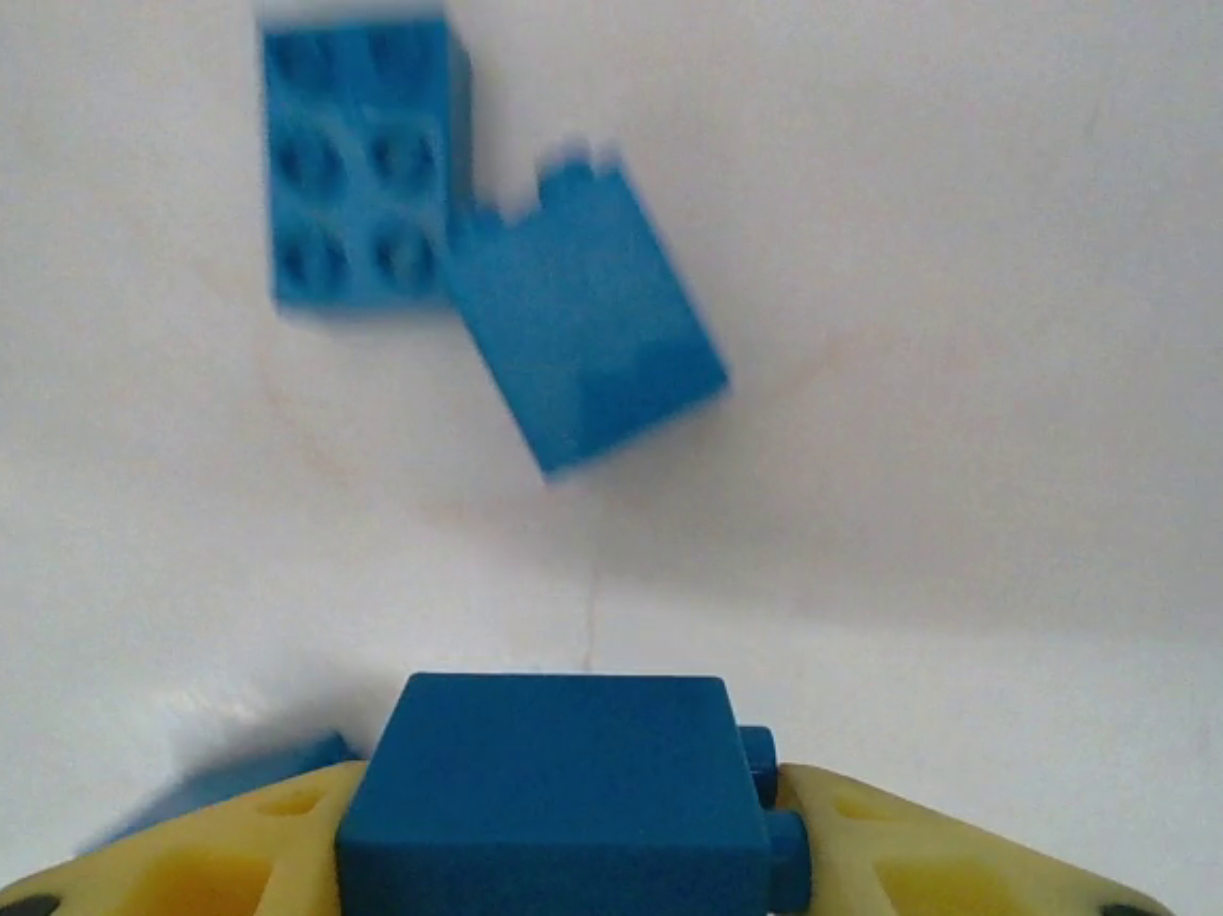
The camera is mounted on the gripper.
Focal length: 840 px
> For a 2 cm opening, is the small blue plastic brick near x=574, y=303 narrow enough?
no
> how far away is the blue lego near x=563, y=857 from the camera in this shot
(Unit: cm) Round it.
7 cm
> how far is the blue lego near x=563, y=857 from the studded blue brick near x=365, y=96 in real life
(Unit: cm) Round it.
12 cm
